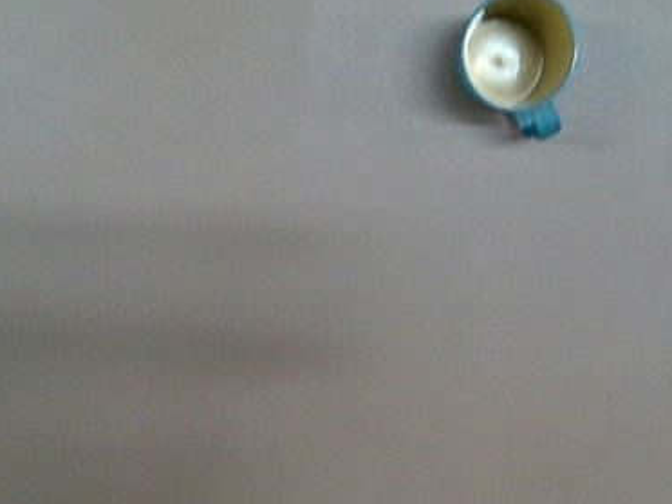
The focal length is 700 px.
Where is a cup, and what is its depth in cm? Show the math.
Location: (521, 51)
Edges: (459, 47), (571, 70)
Size in pixels = sqrt((571 - 459)^2 + (70 - 47)^2) = 114 px
True size ≈ 9.3 cm
Depth = focal length * true size / size in pixels = 700 * 9.3 / 114 = 57.1 cm
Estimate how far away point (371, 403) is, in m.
0.67
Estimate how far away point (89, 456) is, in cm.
69.6
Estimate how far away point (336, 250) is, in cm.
62.7
